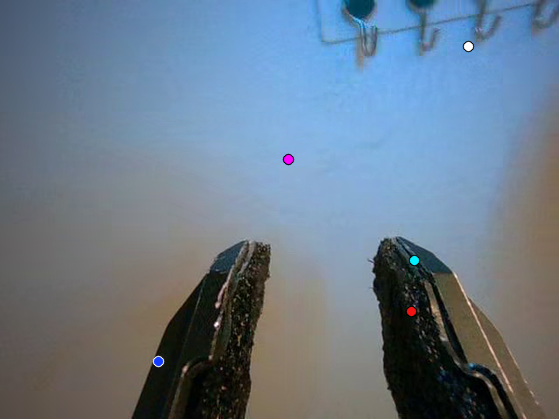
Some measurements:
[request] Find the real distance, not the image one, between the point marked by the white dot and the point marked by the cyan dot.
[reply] About 4.8 inches.
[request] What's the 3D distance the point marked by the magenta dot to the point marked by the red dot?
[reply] It comes to 4.0 inches.
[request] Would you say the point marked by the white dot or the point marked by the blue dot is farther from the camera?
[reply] The point marked by the white dot.
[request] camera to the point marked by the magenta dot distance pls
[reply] About 6.5 inches.
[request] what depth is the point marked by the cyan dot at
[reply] Maybe 3.4 inches.
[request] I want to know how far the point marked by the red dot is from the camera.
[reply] Its depth is about 3.1 inches.
